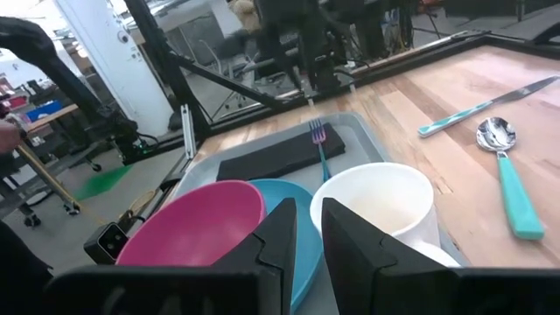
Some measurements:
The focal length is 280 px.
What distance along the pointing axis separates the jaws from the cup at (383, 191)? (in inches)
4.6
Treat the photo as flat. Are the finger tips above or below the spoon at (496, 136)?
below
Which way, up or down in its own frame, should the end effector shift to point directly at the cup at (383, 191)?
down
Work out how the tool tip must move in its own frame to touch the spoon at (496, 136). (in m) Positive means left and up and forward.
[-0.253, -0.040, 0.236]
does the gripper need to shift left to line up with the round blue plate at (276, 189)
yes
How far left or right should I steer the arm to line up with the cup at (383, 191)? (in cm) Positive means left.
-7.6
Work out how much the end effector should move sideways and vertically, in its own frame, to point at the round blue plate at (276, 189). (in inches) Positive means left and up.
[0.6, -4.7]
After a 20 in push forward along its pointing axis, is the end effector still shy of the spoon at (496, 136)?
no
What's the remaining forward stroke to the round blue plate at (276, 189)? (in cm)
25.3
